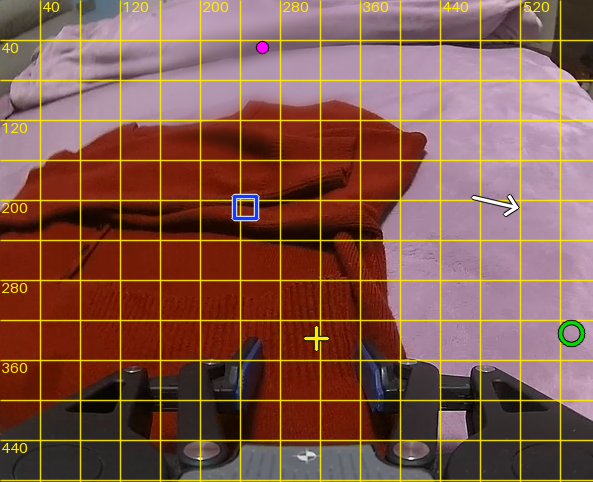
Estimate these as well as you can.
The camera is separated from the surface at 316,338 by 14.5 cm.
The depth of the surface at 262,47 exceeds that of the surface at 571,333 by 49.4 cm.
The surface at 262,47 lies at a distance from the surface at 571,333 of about 69.1 cm.
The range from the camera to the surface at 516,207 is 22.4 cm.
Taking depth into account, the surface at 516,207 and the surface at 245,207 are 19.7 cm apart.
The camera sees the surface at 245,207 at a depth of 24.5 cm.
